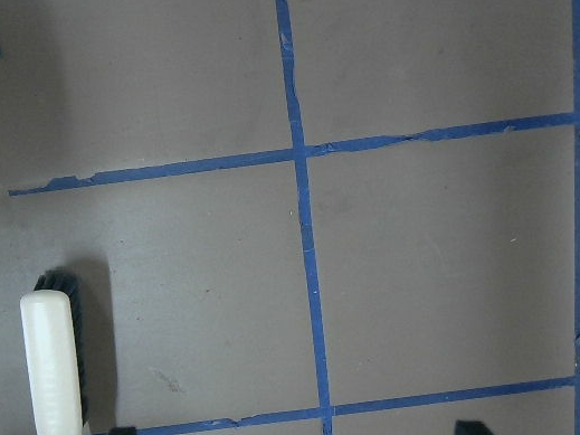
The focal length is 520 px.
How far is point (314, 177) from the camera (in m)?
0.443
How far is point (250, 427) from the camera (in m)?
0.488
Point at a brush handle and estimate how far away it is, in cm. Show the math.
Position in the image: (46, 315)
Opposite edges: (31, 394), (78, 388)
Size in pixels = sqrt((78 - 31)^2 + (394 - 388)^2) = 47 px
Real size ≈ 3.6 cm
Depth = focal length * real size / size in pixels = 520 * 3.6 / 47 = 39.8 cm
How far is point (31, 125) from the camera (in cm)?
43.3
